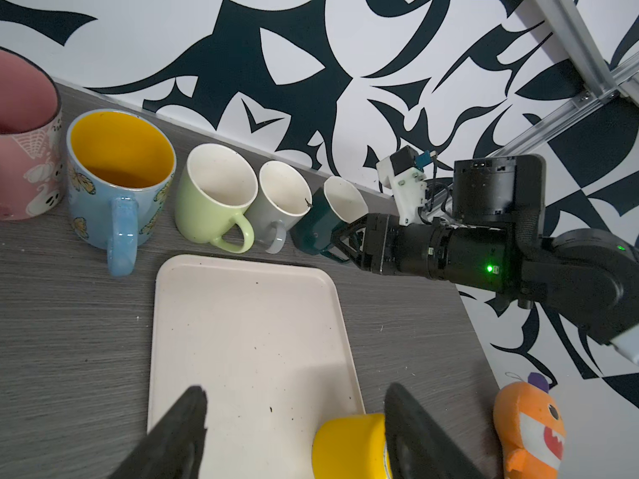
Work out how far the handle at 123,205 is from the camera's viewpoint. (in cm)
23.6 cm.
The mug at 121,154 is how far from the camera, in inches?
11.5 in.
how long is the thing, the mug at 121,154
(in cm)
14.4 cm.
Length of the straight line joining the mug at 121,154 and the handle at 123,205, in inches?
3.4 in.
